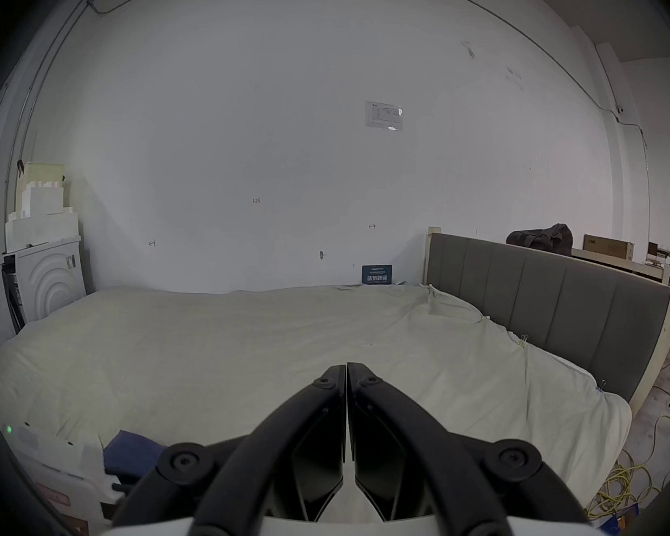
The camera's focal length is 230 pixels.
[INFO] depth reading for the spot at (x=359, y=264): 49 inches
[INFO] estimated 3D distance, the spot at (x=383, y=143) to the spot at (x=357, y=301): 34 inches
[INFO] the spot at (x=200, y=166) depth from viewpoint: 39 inches
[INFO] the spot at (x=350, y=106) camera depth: 41 inches
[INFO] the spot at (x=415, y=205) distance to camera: 48 inches
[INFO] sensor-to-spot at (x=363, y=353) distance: 24 inches
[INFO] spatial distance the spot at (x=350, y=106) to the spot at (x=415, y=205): 26 inches
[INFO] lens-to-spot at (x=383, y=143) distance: 44 inches
